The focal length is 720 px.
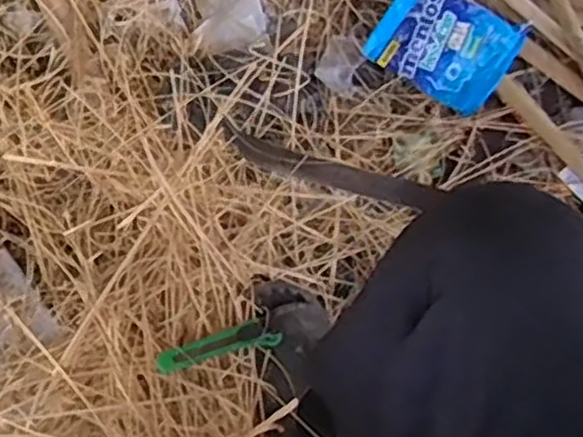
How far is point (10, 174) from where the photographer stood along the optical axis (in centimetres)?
80.5

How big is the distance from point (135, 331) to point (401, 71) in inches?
21.22

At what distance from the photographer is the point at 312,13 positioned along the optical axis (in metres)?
1.073

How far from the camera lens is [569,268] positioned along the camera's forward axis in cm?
48.4

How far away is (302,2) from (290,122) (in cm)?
23.9

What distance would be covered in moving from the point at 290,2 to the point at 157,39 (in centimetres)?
22.4

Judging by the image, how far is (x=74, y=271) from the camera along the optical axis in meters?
0.793

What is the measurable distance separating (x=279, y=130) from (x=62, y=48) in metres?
0.308

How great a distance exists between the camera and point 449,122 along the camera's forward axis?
1.040 m

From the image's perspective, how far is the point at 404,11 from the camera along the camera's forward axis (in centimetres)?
103.7

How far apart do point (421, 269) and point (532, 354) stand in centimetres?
9.0

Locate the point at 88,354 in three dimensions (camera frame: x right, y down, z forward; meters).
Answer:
(-0.225, 0.149, 0.784)

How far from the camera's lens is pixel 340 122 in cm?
101.5

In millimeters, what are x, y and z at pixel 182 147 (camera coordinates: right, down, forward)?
(-137, -88, 872)

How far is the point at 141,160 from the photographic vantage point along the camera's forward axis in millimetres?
834

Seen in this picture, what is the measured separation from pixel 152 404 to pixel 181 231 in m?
0.194

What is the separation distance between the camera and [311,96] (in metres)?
1.004

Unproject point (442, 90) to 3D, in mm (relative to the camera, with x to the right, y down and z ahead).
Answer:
(214, -188, 1064)

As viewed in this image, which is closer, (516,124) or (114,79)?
(114,79)

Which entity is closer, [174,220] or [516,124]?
[174,220]
